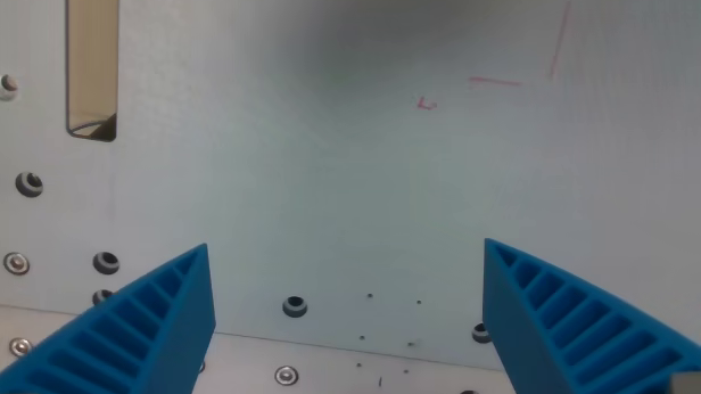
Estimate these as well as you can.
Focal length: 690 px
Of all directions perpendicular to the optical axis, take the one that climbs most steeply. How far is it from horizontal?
21 degrees
